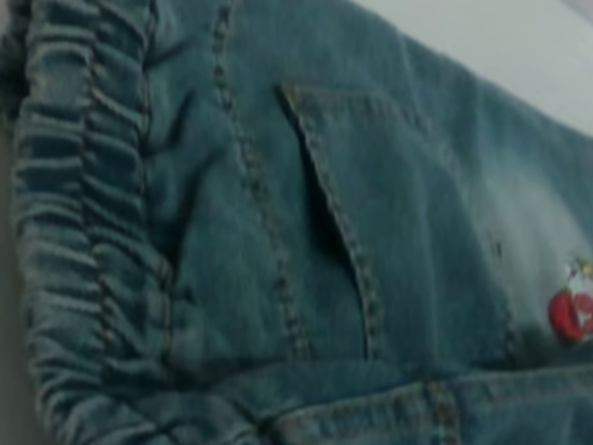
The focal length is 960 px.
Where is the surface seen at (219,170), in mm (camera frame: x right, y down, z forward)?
(-23, -16, 285)

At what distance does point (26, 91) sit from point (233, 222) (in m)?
0.070

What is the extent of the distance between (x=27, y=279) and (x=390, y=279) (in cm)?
15.5

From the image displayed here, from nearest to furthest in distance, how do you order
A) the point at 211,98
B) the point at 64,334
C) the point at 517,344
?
the point at 64,334, the point at 211,98, the point at 517,344

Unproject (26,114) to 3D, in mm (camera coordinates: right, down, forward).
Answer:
(-64, -26, 228)

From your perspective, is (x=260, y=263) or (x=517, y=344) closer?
(x=260, y=263)

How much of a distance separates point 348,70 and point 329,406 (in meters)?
0.163

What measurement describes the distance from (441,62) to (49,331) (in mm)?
307

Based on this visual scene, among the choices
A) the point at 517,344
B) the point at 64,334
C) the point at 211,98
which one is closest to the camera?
the point at 64,334

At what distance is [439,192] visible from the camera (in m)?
0.406

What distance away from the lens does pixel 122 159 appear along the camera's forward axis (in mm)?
249

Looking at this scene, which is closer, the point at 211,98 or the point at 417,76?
the point at 211,98

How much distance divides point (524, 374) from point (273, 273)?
0.122 meters

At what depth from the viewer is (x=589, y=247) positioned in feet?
1.822

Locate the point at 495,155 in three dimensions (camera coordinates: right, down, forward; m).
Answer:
(0.098, -0.033, 0.492)

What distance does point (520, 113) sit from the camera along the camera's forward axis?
0.545 m

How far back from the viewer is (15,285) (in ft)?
0.746

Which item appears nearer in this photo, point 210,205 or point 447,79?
point 210,205

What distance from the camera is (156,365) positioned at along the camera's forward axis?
23.2 centimetres

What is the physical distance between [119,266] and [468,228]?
8.58 inches

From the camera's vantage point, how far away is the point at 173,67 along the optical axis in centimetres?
28.3

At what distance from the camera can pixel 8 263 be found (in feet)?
0.750

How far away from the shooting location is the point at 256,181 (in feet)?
0.994
